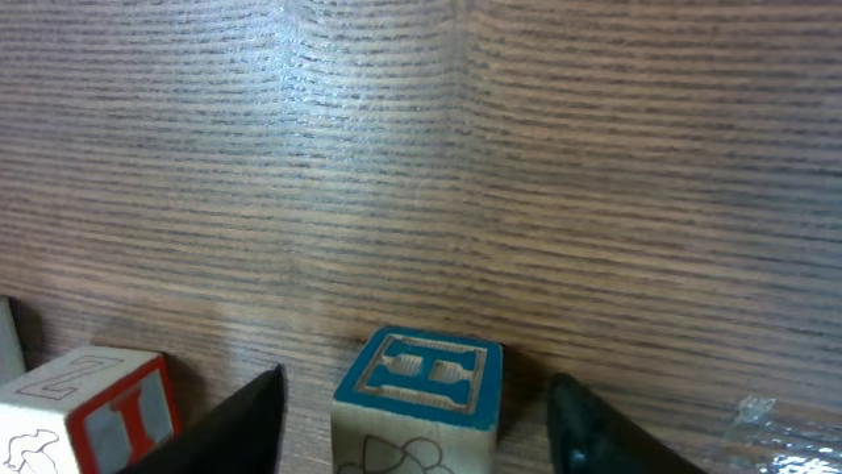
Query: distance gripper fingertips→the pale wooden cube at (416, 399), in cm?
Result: 1.8 cm
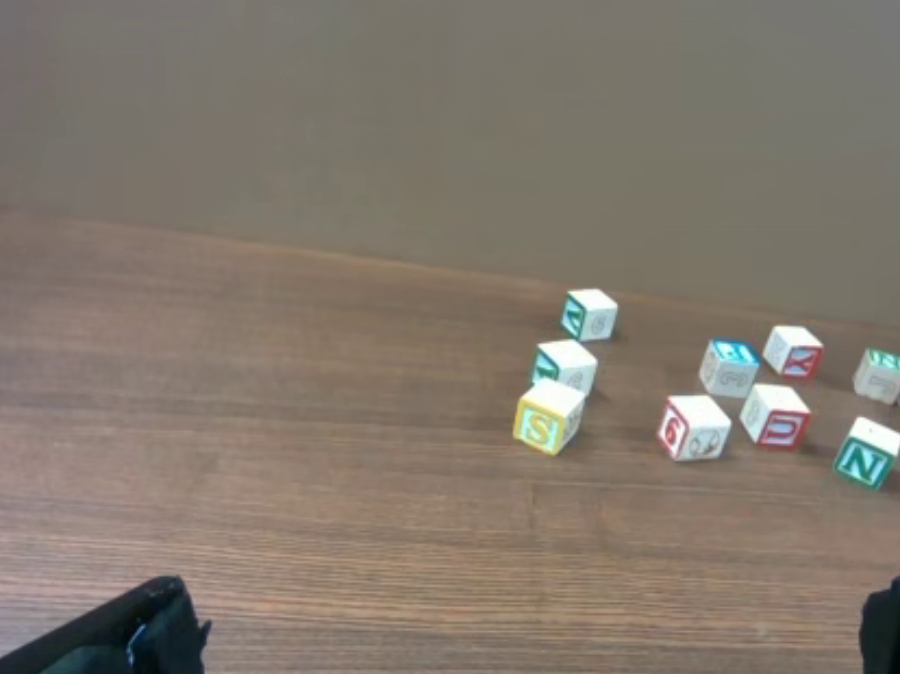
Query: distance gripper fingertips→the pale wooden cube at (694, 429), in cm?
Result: 33.4 cm
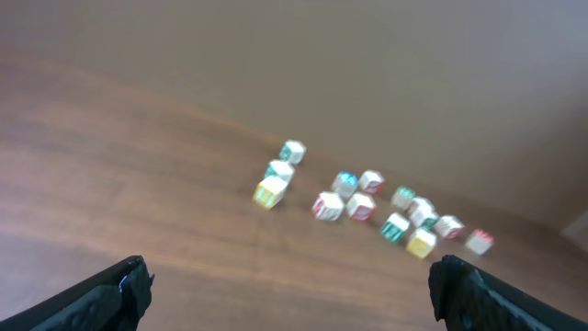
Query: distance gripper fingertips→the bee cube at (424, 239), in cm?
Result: 41.5 cm
